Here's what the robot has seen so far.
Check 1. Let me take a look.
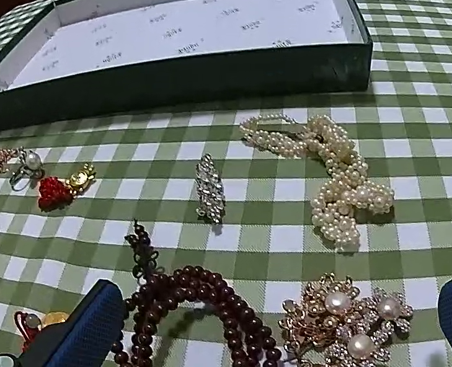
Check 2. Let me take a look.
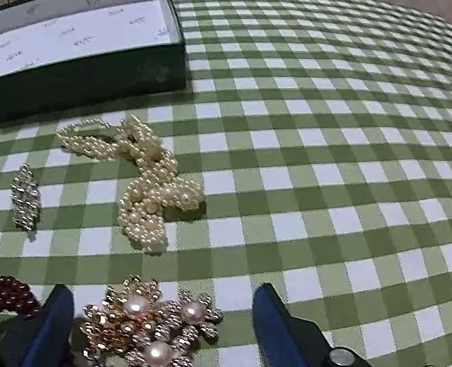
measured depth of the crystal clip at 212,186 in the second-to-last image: 18.7 cm.
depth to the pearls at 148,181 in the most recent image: 15.3 cm.
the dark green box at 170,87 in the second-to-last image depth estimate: 23.9 cm.
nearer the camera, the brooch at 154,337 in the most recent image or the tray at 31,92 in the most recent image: The brooch.
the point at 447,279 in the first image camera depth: 13.7 cm.
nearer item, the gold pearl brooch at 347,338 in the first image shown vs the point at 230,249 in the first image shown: The gold pearl brooch at 347,338 in the first image shown.
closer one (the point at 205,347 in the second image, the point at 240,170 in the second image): The point at 205,347 in the second image.
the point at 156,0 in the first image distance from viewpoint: 39.1 cm.
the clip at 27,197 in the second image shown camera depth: 14.5 cm.
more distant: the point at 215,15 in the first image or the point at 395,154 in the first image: The point at 215,15 in the first image.
